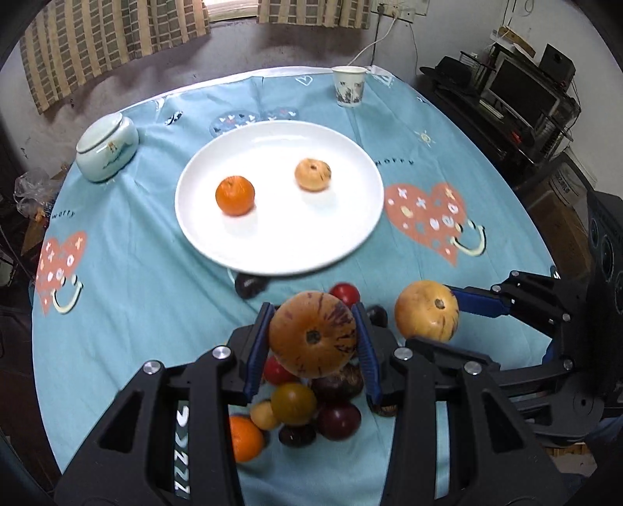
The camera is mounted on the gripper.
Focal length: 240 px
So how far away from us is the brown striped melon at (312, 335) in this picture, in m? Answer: 0.094 m
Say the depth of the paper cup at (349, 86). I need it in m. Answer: 0.391 m
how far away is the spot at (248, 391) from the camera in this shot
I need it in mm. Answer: 66 mm
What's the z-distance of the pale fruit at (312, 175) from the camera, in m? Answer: 0.279 m
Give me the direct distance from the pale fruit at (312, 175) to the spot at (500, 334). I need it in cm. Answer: 32.4 cm
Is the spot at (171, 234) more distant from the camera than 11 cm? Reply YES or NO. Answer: YES
